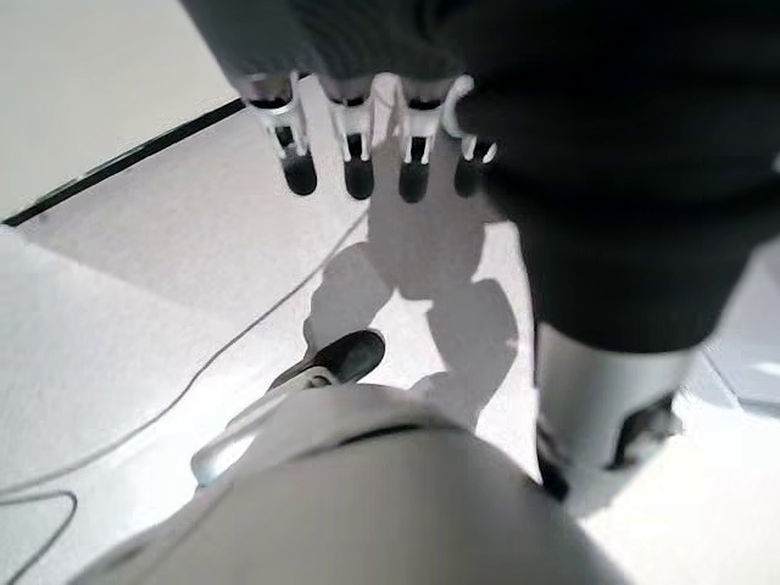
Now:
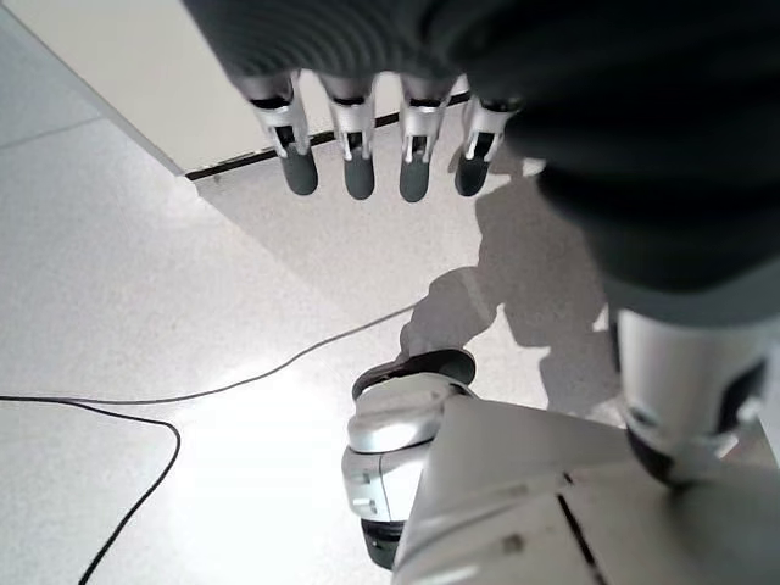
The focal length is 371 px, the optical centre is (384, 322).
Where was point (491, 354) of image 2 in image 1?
[397, 324]
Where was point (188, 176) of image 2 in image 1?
[8, 223]
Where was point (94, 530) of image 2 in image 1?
out of view
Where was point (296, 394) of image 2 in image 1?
[206, 426]
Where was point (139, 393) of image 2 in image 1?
[21, 475]
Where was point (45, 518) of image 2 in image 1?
out of view
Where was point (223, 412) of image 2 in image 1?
[127, 470]
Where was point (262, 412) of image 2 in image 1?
[172, 457]
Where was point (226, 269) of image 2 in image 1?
[84, 316]
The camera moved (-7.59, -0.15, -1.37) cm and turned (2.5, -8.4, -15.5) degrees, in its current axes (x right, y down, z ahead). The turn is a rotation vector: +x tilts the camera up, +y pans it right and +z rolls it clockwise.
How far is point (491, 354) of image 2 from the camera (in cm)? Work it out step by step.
Match in image 1: (397, 324)
Lens distortion: small
With the camera's turn undone = (397, 324) rotated by (-2.5, 8.4, 15.5) degrees = (448, 351)
Shift in x = 448 - 491 = -43 px
Pixels from centre = 448 - 384 = 64 px
Depth = (focal length * move right - pixels from centre * move ahead) / shift = (371 * (-7.59) - 64 * (-1.37)) / (-43) = (-2815.89 - (-87.68)) / (-43) = -2728.21 / (-43) = 63.4 cm
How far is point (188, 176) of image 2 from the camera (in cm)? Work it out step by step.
Match in image 1: (8, 223)
Lens distortion: small
With the camera's turn undone = (8, 223) rotated by (-2.5, 8.4, 15.5) degrees = (140, 173)
Shift in x = 140 - 188 = -48 px
Pixels from centre = 140 - 384 = -244 px
Depth = (focal length * move right - pixels from centre * move ahead) / shift = (371 * (-7.59) - (-244) * (-1.37)) / (-48) = (-2815.89 - 334.28) / (-48) = -3150.17 / (-48) = 65.6 cm
